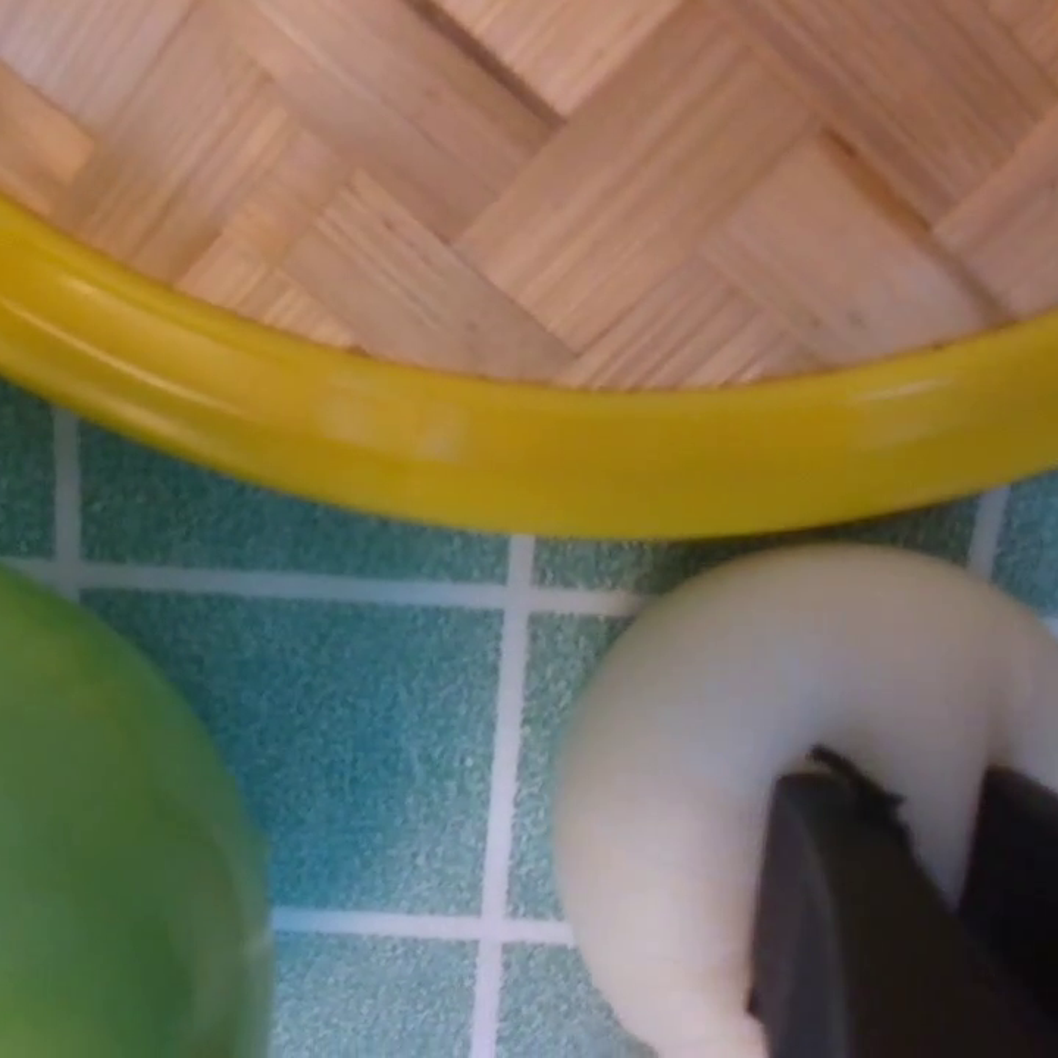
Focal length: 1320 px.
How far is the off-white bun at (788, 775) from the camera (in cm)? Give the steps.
True span ≈ 5.1 cm
Opposite edges: (570, 921), (1032, 613)
Span in pixels = √((1032 - 570)² + (921 - 613)²) = 555 px
Depth = focal length × true span / span in pixels = 1320 × 5.1 / 555 = 12.1 cm
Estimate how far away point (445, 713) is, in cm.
14.6
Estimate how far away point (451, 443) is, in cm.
11.9
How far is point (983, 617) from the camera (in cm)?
11.7
